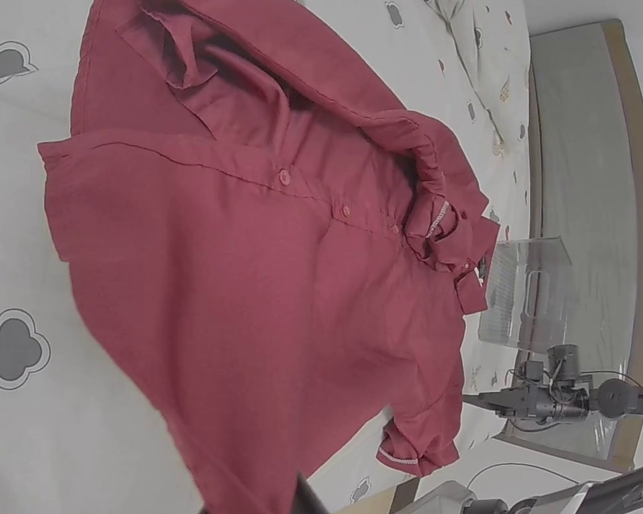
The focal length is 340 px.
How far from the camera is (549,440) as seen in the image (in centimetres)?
85.4

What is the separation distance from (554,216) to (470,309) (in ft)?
2.31

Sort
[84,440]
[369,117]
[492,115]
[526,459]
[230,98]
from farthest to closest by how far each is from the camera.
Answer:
[526,459], [492,115], [369,117], [230,98], [84,440]

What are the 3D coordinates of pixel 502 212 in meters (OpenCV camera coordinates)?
(0.423, -0.106, 0.767)

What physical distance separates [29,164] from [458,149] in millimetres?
486

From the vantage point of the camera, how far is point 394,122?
1.080 feet

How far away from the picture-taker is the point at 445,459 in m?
0.42

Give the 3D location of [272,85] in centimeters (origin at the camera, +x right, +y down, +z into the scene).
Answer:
(-3.4, -13.4, 25.0)

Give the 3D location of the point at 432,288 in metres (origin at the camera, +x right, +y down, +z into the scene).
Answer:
(0.159, 0.042, 0.482)

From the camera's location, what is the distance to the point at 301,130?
0.986ft

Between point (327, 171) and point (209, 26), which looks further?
point (327, 171)

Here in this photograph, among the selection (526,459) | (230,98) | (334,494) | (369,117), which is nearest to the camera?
(230,98)

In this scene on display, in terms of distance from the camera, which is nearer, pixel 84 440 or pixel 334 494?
pixel 84 440

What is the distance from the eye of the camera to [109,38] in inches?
7.09

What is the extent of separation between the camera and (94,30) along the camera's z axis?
0.17 metres

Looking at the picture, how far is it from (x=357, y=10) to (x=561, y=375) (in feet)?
1.91

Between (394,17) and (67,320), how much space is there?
1.846ft

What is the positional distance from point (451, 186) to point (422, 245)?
0.395 ft

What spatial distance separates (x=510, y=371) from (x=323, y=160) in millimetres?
908

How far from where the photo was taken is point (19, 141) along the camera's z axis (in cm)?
14.6

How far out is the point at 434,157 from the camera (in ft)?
1.27

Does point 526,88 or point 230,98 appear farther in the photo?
point 526,88

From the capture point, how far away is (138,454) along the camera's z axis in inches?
7.86
